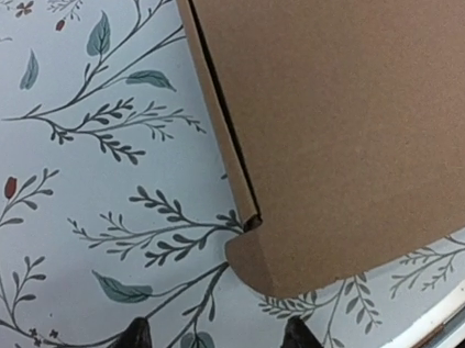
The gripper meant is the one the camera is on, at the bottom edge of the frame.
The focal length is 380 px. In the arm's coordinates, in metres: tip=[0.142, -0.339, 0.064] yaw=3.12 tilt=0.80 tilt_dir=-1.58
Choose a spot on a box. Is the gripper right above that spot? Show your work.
Box: at (387, 102)
Where the gripper would land: (219, 317)
Error right in the picture ≈ 0.070 m
Error up in the picture ≈ 0.085 m
Picture right, in the arm's axes = (cos(yaw), sin(yaw)) = (cos(3.12), sin(3.12)) = (-1.000, 0.022)
Picture up, in the arm's axes = (-sin(yaw), cos(yaw)) = (-0.022, -1.000)
Move = error right × picture right + error up × picture up = 0.070 × (-1.000, 0.022) + 0.085 × (-0.022, -1.000) = (-0.072, -0.083) m
Goal = tip + move = (0.142, -0.339) + (-0.072, -0.083) = (0.070, -0.422) m
Length of the move = √((-0.072)² + (-0.083)²) = 0.110 m
Lined up (within 0.02 m)? 0.110 ≥ 0.02, so no
